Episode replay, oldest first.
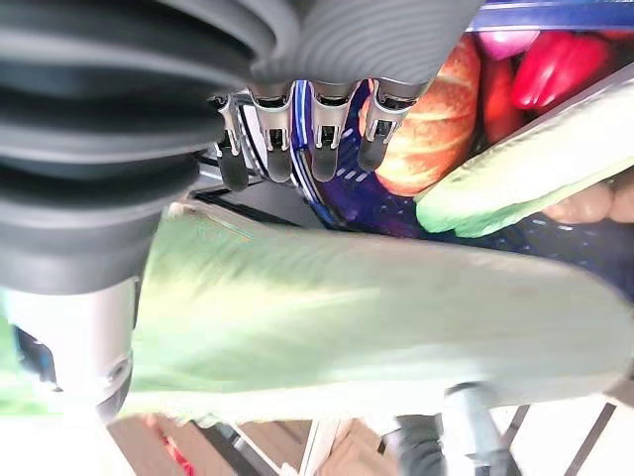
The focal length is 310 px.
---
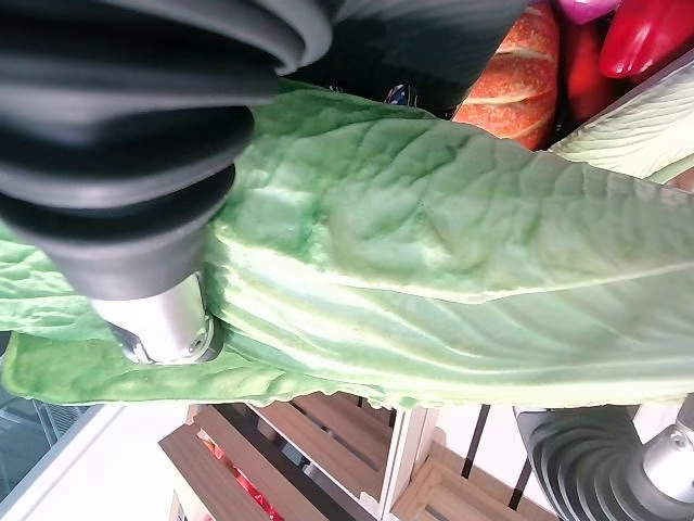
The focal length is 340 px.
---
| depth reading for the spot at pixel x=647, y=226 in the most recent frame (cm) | 8.3 |
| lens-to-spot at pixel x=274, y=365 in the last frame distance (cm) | 10.8 |
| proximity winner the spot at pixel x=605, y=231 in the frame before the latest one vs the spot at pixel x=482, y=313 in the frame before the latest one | spot at pixel x=482, y=313 in the frame before the latest one |
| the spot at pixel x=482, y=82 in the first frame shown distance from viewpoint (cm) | 37.9 |
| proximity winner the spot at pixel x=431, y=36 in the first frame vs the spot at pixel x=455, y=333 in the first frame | spot at pixel x=431, y=36 in the first frame |
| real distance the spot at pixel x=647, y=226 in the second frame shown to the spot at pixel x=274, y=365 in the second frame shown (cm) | 10.6 |
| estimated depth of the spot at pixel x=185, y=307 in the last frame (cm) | 8.8 |
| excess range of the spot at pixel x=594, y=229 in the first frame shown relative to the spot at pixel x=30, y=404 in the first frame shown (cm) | 28.9 |
